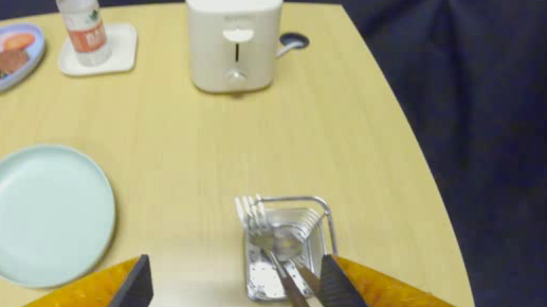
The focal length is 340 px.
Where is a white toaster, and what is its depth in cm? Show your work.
Pixel: (237, 12)
Edges: (189, 22), (280, 18)
Apparent size = √((280 − 189)² + (22 − 18)²) = 91 px
Physical size ≈ 11.4 cm
Depth = focal length × physical size ÷ apparent size = 340 × 11.4 ÷ 91 = 42.6 cm
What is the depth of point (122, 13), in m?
0.68
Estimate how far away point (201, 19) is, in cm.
39.8
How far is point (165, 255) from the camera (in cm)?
33.2
